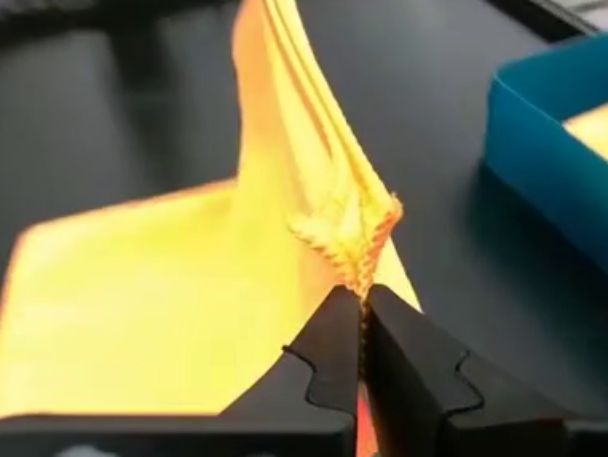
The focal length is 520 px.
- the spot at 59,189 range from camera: 333 mm
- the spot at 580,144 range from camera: 279 mm
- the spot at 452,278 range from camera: 292 mm
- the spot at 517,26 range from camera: 483 mm
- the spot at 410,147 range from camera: 366 mm
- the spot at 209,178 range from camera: 342 mm
